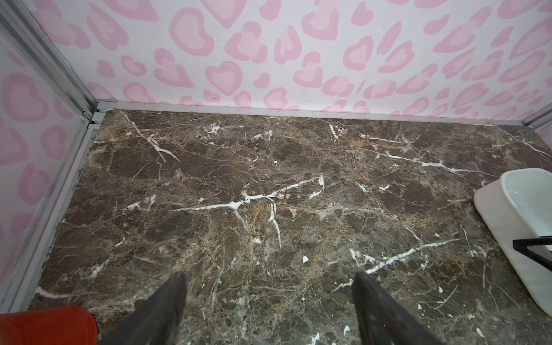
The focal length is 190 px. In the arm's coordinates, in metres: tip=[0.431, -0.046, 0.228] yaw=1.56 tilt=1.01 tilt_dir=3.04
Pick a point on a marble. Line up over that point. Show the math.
Marble: at (269, 205)
Where the gripper would land: (247, 289)
Gap right in the picture: about 0.031 m
Gap up in the picture: about 0.121 m
Picture right, in the arm's axes = (cos(yaw), sin(yaw)) = (cos(1.56), sin(1.56)) = (0.011, 1.000)
Picture up, in the arm's axes = (-sin(yaw), cos(yaw)) = (-1.000, 0.011)
Move = gap right * picture right + gap up * picture up = 0.031 * (0.011, 1.000) + 0.121 * (-1.000, 0.011) = (-0.121, 0.032) m
Target = tip + move = (0.431, -0.046) + (-0.121, 0.032) = (0.310, -0.014) m
Length of the move = sqrt((-0.121)^2 + 0.032^2) = 0.125 m
Lined up already (within 0.02 m)? 0.125 >= 0.02, so no
